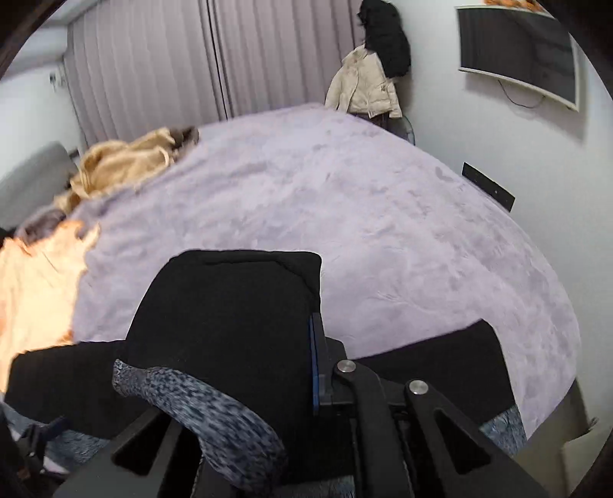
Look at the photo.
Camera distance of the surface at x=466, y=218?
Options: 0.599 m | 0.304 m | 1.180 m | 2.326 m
0.304 m
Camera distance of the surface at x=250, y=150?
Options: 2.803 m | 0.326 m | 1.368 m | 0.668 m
0.668 m
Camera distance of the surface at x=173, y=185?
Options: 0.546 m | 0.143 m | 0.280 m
0.546 m
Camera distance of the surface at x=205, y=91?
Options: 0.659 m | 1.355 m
1.355 m
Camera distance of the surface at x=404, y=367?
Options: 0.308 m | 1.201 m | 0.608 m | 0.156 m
0.156 m
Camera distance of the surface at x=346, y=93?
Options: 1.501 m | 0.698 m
1.501 m
